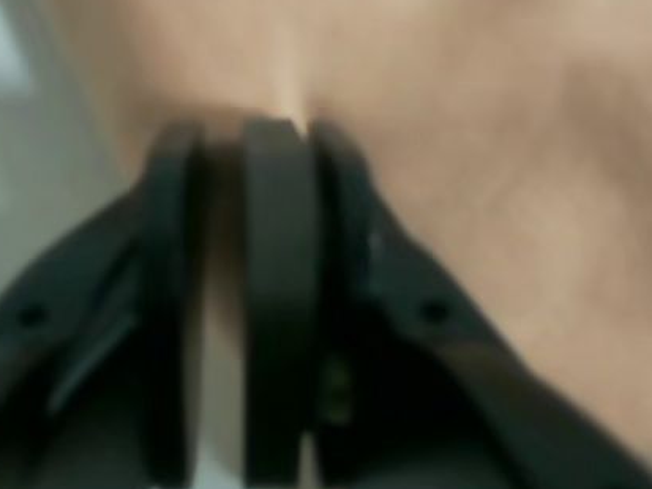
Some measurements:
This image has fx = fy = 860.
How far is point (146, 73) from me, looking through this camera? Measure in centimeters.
11.8
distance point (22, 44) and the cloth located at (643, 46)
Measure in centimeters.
9.7
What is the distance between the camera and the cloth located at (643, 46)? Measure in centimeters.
13.9
